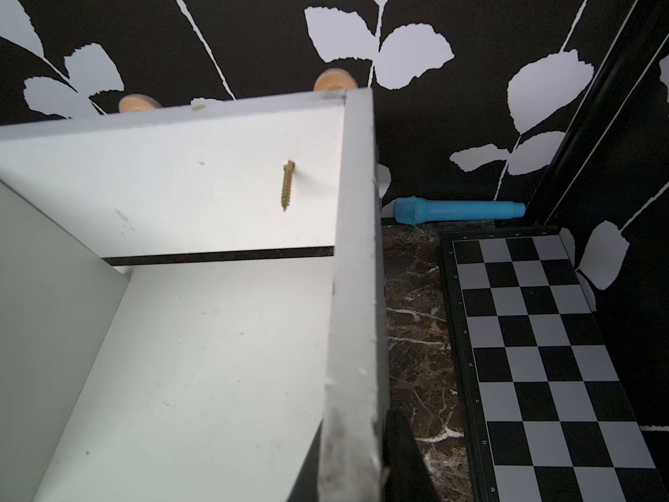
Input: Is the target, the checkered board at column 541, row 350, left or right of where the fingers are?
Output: right
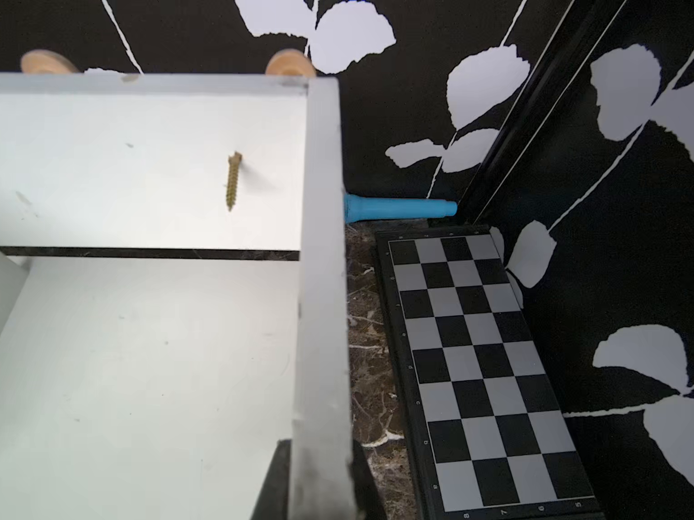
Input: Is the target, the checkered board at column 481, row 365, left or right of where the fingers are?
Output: right
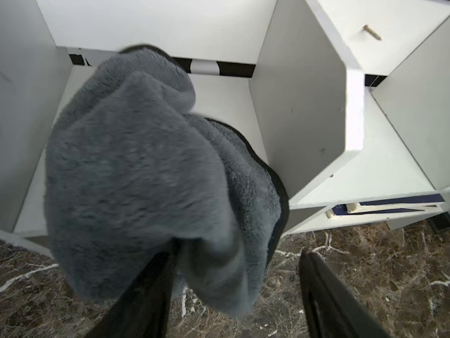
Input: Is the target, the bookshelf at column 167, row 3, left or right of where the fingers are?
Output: left
